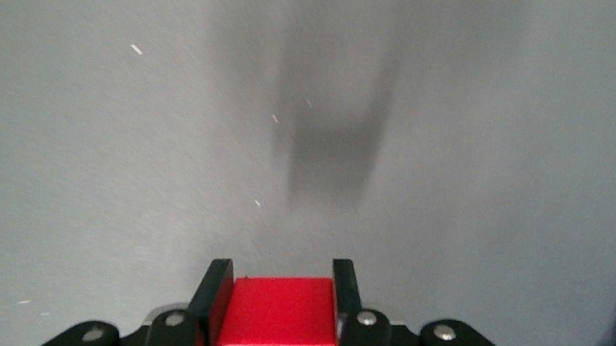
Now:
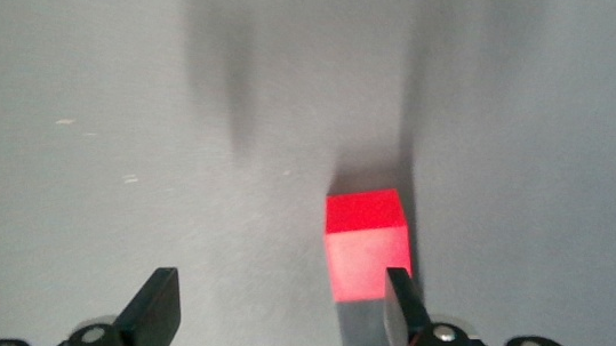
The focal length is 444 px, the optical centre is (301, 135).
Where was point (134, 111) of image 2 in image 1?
[87, 302]
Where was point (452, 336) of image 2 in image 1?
on the gripper
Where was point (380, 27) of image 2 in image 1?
[309, 265]
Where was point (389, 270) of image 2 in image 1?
on the gripper
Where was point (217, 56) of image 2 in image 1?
[169, 270]
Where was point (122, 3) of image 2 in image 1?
[92, 220]
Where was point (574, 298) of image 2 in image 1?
out of view
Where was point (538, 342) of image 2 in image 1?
on the gripper
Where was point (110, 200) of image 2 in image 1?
out of view
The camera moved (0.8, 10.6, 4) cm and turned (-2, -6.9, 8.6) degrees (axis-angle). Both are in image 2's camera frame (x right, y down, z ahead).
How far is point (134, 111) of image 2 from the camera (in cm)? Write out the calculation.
Same point in image 1: (87, 302)
Lens distortion: small
Corrected for the turn = (87, 302) rotated by (2, 6.9, -8.6) degrees = (176, 302)
Disparity in y = 302 - 111 = 191 px
Pixels from centre = 302 - 135 = 167 px
Depth = (focal length * move down - pixels from centre * move ahead) / disparity = (444 * 10.6 - 167 * 4) / 191 = (4706.4 - 668) / 191 = 4038.4 / 191 = 21.1 cm
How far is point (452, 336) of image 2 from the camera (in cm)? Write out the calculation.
Same point in image 1: it moves with the camera, so can't triangulate
Estimated depth: about 10.7 cm
